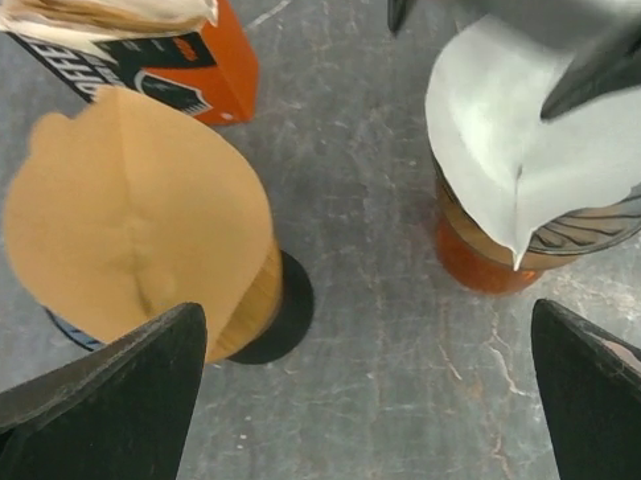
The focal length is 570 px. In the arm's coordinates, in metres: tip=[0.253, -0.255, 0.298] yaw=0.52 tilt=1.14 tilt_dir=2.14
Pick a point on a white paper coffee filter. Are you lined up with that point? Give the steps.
White paper coffee filter: at (497, 70)
Going straight down, the gripper lands at: (408, 366)
Error right in the picture ≈ 0.049 m
Error up in the picture ≈ 0.112 m
Picture right, in the arm's axes = (cos(yaw), sin(yaw)) = (cos(0.52), sin(0.52)) = (0.868, 0.497)
Picture up, in the arm's axes = (-sin(yaw), cos(yaw)) = (-0.497, 0.868)
Move = error right · picture right + error up · picture up = 0.049 · (0.868, 0.497) + 0.112 · (-0.497, 0.868) = (-0.013, 0.122) m
Goal = tip + move = (0.253, -0.255) + (-0.013, 0.122) = (0.240, -0.133) m
Distance to move = √((-0.013)² + 0.122²) = 0.123 m
Lined up (within 0.02 m)? 0.123 ≥ 0.02, so no
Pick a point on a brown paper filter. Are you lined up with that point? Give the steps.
Brown paper filter: at (139, 229)
Going straight down, the gripper lands at: (408, 366)
Error right in the picture ≈ -0.121 m
Error up in the picture ≈ 0.058 m
Picture right, in the arm's axes = (cos(yaw), sin(yaw)) = (cos(0.52), sin(0.52)) = (0.868, 0.497)
Picture up, in the arm's axes = (-sin(yaw), cos(yaw)) = (-0.497, 0.868)
Move = error right · picture right + error up · picture up = -0.121 · (0.868, 0.497) + 0.058 · (-0.497, 0.868) = (-0.134, -0.010) m
Goal = tip + move = (0.253, -0.255) + (-0.134, -0.010) = (0.119, -0.265) m
Distance to move = √((-0.134)² + (-0.010)²) = 0.134 m
Lined up (within 0.02 m)? 0.134 ≥ 0.02, so no
